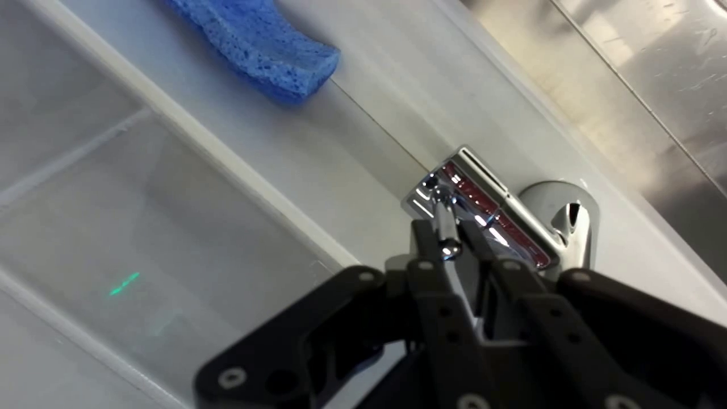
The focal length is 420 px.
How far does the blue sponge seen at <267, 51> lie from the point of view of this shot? about 231 millimetres
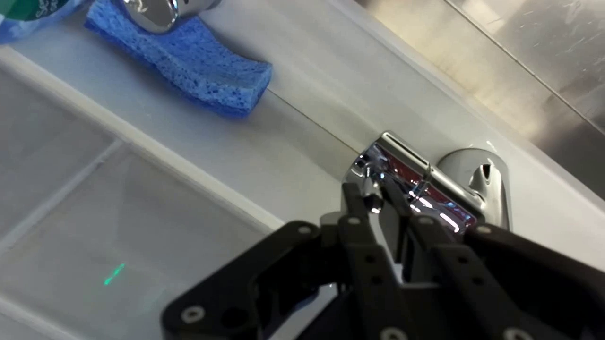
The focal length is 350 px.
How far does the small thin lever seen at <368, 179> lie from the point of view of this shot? about 211 millimetres
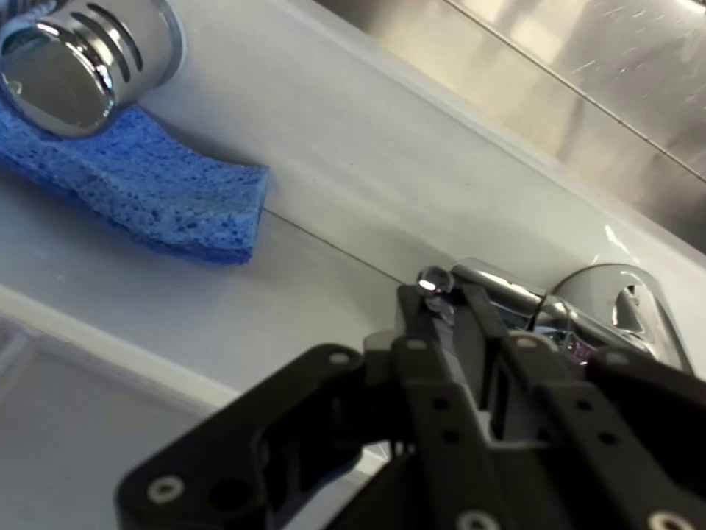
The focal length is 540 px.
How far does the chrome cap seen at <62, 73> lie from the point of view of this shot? about 175 millimetres
